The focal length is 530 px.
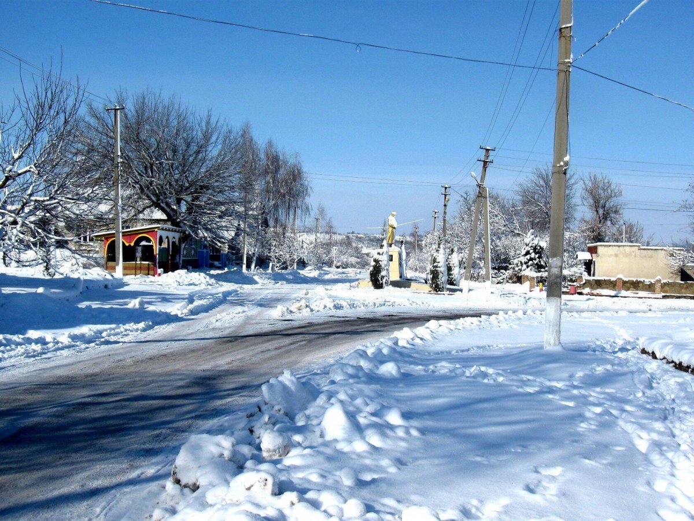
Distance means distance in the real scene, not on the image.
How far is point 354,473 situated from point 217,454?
1.01 meters

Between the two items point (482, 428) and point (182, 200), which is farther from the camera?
point (182, 200)

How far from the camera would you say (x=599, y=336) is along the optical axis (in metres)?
12.8

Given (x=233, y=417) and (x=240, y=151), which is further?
(x=240, y=151)

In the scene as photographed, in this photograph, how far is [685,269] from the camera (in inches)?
1671

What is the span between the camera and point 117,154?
2444cm

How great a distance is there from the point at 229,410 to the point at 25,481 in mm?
2325

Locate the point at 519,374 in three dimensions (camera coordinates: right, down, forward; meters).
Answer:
(2.32, 1.54, 7.15)

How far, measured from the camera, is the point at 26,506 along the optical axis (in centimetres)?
372

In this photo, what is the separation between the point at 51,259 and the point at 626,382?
51.8 feet

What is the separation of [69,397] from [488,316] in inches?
516

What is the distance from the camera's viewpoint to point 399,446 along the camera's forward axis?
4.18 meters

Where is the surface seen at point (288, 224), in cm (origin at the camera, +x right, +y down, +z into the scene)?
(-607, -378, 5531)

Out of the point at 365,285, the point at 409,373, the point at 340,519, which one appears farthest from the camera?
the point at 365,285

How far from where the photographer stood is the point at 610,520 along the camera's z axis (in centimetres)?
328

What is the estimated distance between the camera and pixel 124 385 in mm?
7348

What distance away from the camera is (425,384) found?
6.23m

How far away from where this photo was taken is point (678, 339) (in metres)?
8.84

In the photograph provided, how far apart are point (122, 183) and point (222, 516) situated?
34.5 meters

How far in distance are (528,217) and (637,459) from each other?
52649 millimetres

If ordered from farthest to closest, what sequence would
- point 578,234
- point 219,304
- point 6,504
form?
point 578,234 > point 219,304 > point 6,504

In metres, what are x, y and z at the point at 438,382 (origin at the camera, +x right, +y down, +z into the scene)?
(1.09, 1.46, 6.32)

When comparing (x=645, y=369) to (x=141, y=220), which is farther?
(x=141, y=220)
